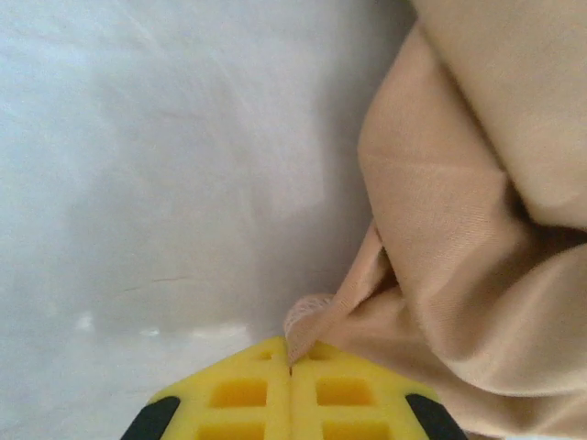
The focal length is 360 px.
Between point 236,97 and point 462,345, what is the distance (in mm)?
78

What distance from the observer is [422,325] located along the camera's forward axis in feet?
0.279

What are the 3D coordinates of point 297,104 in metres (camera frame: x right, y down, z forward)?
(0.002, -0.029, 0.089)

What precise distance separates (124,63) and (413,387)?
86 mm

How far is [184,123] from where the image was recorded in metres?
0.082

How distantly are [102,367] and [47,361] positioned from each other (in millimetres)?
13

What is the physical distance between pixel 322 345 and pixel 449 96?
0.061 meters

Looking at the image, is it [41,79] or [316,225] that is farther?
[316,225]

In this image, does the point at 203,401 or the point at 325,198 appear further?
the point at 325,198

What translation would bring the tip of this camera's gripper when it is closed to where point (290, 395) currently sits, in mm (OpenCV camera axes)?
(0, -5, -30)

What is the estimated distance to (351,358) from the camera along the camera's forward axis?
0.076 m

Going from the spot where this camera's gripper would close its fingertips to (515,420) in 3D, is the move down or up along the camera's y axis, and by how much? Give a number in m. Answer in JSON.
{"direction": "down", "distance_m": 0.020}

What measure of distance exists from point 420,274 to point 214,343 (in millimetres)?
59

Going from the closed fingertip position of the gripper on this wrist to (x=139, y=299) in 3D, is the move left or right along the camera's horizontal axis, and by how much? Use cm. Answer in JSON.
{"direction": "left", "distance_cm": 3.9}

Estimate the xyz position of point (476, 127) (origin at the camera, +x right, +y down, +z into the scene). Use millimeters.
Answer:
(40, -20, 75)

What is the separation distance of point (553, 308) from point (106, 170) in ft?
0.337

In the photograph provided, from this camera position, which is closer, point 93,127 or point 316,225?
point 93,127

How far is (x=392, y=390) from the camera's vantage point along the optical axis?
6.4 cm

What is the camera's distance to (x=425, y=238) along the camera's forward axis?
8.0 cm

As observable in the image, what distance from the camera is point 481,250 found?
0.080 metres

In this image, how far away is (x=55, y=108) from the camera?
7.4cm

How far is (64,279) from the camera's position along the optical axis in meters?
0.085

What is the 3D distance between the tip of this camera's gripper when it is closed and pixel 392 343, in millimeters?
29

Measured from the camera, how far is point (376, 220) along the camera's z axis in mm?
85

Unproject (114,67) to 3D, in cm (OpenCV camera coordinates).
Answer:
(-3.7, -3.3, 7.5)
